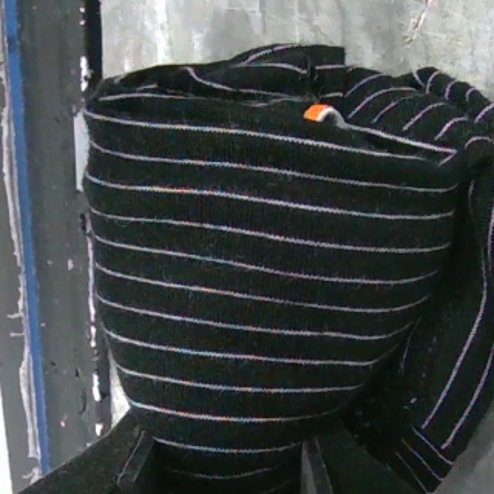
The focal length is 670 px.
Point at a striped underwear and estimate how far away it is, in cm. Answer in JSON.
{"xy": [337, 210], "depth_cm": 9.6}
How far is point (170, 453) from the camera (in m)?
0.110
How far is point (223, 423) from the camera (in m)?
0.106
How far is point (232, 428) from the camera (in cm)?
10.6
